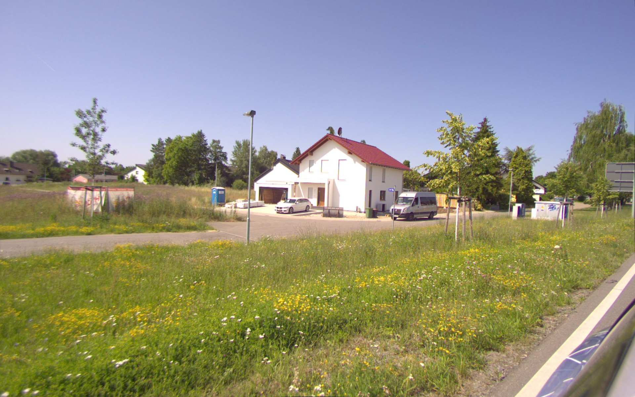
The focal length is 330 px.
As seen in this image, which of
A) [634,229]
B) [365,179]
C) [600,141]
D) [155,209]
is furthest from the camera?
[600,141]

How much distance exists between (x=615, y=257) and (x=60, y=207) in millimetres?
23833

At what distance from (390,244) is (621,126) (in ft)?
198

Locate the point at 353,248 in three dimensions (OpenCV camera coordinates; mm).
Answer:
(1148, 1481, 9312)

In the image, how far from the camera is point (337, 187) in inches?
1434

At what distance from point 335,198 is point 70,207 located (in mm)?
24387

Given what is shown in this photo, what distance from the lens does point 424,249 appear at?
877 centimetres

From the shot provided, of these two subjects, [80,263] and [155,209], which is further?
[155,209]

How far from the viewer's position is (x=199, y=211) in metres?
21.9

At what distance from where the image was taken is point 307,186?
3894cm

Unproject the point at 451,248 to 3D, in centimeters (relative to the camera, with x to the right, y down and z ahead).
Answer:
(364, 137, 861)

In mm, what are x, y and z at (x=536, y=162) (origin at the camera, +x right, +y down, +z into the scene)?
(44558, -6158, 65518)

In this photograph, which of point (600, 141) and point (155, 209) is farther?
point (600, 141)

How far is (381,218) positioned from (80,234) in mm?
22784

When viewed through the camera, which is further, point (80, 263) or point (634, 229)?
point (634, 229)

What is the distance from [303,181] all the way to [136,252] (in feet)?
98.3

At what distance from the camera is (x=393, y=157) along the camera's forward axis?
4318cm

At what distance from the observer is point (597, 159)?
50448 mm

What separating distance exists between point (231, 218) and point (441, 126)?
54.0ft

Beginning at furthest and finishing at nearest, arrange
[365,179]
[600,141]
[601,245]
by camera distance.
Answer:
[600,141] > [365,179] > [601,245]

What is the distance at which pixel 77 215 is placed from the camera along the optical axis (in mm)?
15804

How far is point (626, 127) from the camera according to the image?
162 ft

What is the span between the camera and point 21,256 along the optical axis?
8.17m
